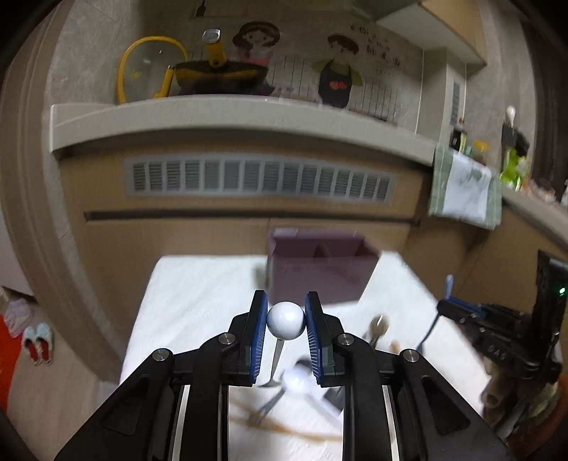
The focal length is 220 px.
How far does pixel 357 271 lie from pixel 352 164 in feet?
0.729

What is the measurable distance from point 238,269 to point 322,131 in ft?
1.014

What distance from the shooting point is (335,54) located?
704mm

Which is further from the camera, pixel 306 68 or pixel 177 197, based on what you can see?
pixel 306 68

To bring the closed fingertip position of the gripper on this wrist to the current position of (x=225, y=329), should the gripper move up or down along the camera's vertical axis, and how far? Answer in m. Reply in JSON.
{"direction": "down", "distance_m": 0.100}

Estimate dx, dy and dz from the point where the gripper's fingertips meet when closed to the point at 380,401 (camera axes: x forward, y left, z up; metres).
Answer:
(-0.086, -0.027, -0.011)

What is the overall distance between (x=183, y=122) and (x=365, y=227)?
44.7 cm

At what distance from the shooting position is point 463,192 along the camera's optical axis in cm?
48.1

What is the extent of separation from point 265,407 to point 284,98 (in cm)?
99.4

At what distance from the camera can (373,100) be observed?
0.844m

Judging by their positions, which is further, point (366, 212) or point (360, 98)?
point (360, 98)

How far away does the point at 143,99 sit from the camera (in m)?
0.516

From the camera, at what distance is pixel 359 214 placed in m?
0.482

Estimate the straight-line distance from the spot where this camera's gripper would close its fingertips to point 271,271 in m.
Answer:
0.193

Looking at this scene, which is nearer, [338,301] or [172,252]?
[338,301]

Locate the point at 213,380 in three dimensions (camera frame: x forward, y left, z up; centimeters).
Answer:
(5.5, 2.2, -4.3)

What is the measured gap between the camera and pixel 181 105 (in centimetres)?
27.7

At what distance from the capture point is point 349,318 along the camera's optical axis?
350 mm

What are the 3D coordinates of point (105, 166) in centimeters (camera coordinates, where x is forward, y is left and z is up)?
(30.5, 35.3, 14.5)

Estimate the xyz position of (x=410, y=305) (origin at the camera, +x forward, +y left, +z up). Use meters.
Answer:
(0.383, -0.258, -0.135)

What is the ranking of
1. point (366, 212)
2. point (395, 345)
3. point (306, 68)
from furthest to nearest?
point (306, 68)
point (366, 212)
point (395, 345)

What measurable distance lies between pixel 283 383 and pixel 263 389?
0.091 ft

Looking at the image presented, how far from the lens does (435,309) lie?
0.370 meters

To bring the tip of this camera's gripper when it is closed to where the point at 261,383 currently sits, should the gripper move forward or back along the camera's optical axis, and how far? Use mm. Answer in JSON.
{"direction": "forward", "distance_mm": 102}

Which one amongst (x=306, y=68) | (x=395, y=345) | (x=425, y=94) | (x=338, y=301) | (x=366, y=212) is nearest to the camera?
(x=395, y=345)

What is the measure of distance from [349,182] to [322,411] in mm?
414

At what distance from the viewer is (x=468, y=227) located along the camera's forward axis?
612 millimetres
